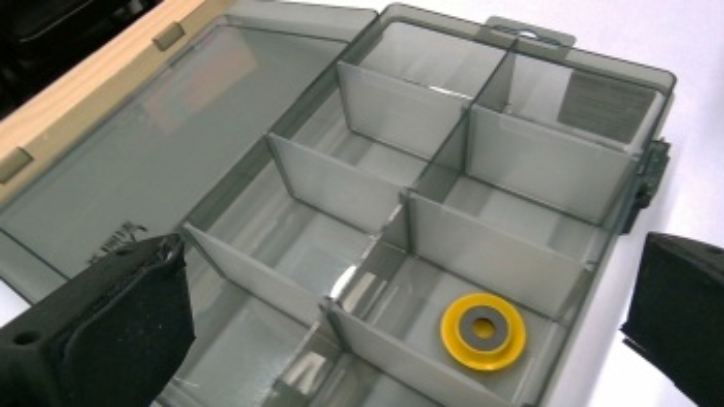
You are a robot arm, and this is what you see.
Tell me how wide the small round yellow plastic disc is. 3.1 centimeters
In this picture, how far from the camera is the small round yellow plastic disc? 16.5 centimeters
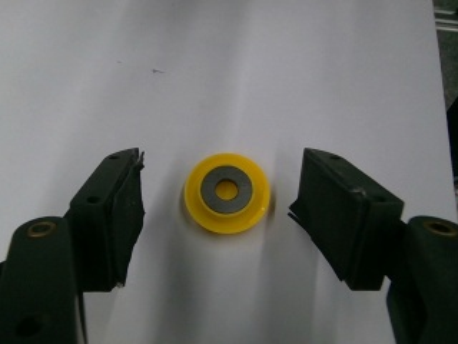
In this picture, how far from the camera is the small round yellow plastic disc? 10.4 centimeters
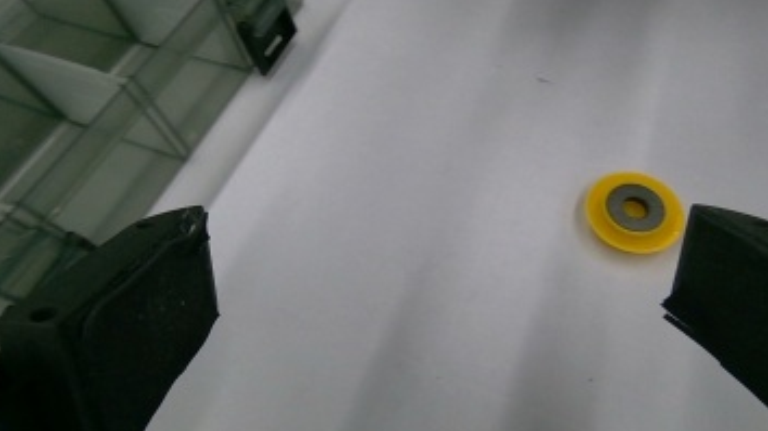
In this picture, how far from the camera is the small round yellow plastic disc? 14.8 centimeters
